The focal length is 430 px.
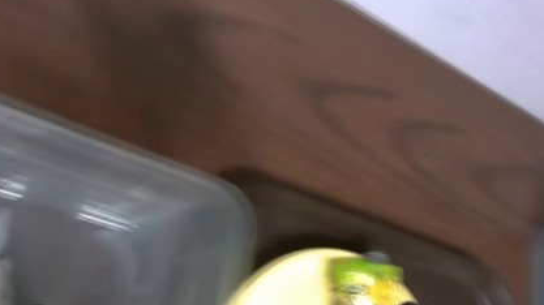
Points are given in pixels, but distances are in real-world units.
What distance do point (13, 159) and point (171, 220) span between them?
3.63 inches

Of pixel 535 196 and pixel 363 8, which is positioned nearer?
pixel 363 8

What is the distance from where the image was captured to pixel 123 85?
25.2 cm

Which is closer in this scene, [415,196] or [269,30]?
[269,30]

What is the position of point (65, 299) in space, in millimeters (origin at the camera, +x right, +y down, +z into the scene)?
(-108, 77, 206)

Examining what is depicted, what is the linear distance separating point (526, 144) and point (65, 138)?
456mm

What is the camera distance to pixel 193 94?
0.277 m

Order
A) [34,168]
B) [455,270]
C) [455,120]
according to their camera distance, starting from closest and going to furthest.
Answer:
1. [34,168]
2. [455,270]
3. [455,120]

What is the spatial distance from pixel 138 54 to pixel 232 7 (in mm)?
86

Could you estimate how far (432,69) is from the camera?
42.4cm

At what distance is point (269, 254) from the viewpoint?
0.908 feet

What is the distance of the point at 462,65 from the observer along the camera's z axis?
1.457 ft

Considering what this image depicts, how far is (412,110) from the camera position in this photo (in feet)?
1.289

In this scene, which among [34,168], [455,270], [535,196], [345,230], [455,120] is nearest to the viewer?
[34,168]

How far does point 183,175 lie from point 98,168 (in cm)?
5.2

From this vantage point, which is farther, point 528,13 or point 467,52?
point 467,52

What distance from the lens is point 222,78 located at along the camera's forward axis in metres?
0.293

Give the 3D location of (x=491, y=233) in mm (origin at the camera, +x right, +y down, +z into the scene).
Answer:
(198, 75, 409)

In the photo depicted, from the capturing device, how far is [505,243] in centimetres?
41.7

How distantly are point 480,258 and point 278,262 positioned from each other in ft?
0.688

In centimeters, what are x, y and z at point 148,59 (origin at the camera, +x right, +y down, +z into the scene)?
(-7.9, -5.9, 26.6)

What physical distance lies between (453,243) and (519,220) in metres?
0.108

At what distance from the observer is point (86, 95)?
0.782 ft
